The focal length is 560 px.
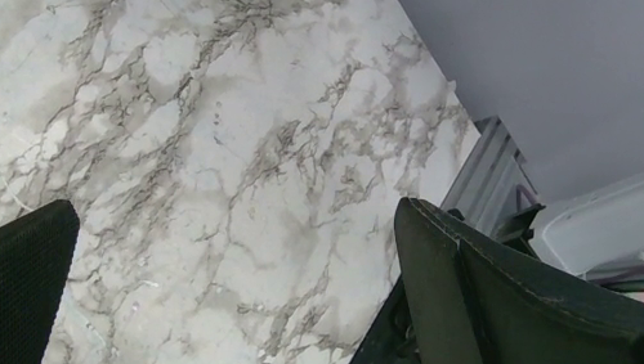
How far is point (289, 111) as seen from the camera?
0.575 m

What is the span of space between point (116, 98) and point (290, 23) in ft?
0.785

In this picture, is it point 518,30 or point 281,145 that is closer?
point 281,145

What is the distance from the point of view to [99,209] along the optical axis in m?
0.411

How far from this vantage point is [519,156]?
0.896 metres

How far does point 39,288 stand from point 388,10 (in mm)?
696

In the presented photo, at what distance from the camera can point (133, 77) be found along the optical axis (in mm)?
454

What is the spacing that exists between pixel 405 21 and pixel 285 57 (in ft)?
0.844

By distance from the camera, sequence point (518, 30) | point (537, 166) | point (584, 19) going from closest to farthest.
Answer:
point (584, 19)
point (518, 30)
point (537, 166)

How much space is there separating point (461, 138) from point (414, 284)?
2.260ft

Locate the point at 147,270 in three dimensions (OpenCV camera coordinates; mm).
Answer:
(-136, 69, 428)

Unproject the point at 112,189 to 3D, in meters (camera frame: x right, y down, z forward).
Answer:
(-0.163, 0.006, 0.422)

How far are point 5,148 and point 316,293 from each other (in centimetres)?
30.8

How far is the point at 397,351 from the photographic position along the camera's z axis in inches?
23.64

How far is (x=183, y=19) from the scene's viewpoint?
1.653 ft

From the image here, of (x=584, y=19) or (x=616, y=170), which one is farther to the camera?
(x=616, y=170)

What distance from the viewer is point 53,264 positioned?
130 millimetres

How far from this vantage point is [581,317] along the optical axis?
7.7 cm

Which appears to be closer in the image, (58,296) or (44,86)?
(58,296)

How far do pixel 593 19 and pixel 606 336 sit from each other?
0.759 meters

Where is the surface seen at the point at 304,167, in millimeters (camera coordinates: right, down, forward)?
(-19, -15, 574)

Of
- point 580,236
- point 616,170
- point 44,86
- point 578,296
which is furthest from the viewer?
point 616,170

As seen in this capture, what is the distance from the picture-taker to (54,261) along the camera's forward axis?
0.130 metres
